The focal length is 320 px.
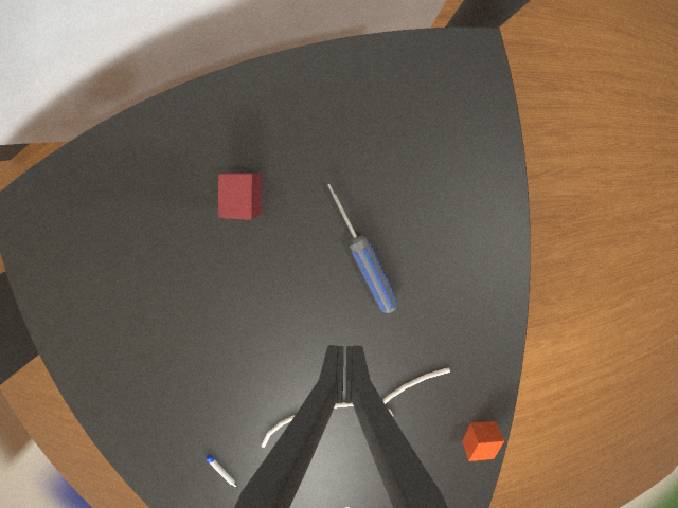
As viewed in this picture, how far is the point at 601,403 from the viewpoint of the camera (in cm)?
146.6

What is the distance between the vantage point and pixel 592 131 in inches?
40.69

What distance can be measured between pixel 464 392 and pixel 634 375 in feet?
7.541

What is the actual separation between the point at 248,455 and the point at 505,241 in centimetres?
44.6

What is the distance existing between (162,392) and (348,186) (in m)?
0.369

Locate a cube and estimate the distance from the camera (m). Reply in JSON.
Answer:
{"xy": [482, 440], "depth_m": 0.317}

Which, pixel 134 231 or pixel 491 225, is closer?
pixel 491 225

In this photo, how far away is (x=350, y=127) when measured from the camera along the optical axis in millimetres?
261

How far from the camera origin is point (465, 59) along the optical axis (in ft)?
0.773

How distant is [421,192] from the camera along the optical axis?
0.274 meters

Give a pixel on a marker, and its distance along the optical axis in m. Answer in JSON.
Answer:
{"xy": [220, 470], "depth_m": 0.395}

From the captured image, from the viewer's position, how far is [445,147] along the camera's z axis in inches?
10.27

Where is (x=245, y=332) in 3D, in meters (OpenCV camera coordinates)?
(-0.102, 0.086, 0.324)

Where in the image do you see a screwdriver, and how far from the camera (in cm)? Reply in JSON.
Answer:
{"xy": [369, 266], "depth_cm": 27.8}

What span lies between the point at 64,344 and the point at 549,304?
1730 mm

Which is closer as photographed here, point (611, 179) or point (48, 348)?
point (48, 348)

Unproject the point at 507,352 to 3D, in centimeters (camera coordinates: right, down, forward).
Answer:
(19.6, 11.5, 31.7)

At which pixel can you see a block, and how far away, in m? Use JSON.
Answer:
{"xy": [239, 195], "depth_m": 0.254}

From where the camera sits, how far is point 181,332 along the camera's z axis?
0.331m

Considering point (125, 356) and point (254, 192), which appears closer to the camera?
point (254, 192)

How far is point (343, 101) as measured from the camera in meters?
0.254
